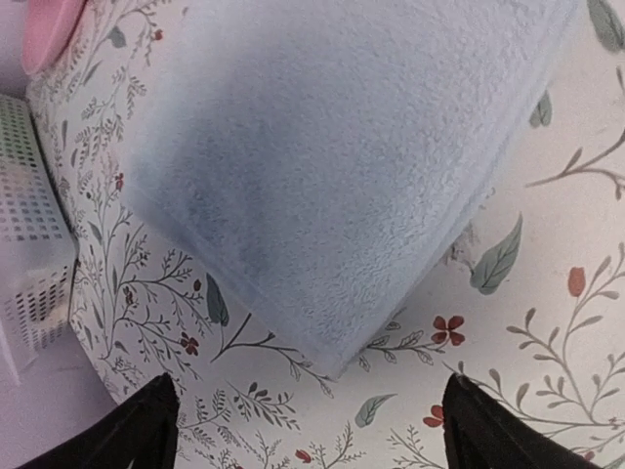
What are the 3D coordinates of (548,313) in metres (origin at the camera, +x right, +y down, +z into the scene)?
(0.089, 0.031, 0.100)

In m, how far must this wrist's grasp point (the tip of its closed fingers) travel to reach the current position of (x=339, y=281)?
0.057

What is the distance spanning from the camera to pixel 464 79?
10.2 cm

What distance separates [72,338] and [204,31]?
428mm

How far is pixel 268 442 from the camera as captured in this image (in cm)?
18.8

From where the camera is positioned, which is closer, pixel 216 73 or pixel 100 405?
pixel 216 73

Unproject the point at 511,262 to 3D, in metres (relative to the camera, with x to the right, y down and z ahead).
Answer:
(0.073, 0.012, 0.105)

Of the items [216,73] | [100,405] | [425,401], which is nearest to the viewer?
[425,401]

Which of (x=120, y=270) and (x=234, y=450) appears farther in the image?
(x=120, y=270)

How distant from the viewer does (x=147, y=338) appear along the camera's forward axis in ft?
0.767

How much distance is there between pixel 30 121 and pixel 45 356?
1.047 feet

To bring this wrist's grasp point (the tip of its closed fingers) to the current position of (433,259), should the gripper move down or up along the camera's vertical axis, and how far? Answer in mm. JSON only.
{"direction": "up", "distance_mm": 41}

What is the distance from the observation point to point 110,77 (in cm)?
20.6

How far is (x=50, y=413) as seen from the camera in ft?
0.979

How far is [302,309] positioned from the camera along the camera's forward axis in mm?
154

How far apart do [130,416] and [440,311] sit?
0.112 m

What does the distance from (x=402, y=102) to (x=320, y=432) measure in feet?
0.560

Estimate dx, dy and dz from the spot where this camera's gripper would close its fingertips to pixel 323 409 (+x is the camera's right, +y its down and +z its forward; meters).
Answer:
(0.007, 0.044, 0.065)

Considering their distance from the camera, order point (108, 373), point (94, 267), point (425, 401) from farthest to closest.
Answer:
1. point (108, 373)
2. point (94, 267)
3. point (425, 401)

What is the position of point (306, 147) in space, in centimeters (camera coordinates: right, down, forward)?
(-0.1, -3.5, 13.8)

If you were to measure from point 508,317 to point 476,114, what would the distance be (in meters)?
0.076

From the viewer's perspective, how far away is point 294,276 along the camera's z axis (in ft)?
0.499

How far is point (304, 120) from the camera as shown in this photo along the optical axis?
0.136 meters

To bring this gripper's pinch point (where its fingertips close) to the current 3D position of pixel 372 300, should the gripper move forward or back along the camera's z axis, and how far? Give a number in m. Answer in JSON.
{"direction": "forward", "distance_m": 0.042}

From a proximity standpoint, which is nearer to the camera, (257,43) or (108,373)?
(257,43)

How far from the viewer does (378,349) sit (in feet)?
0.451

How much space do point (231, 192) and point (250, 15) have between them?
0.090 m
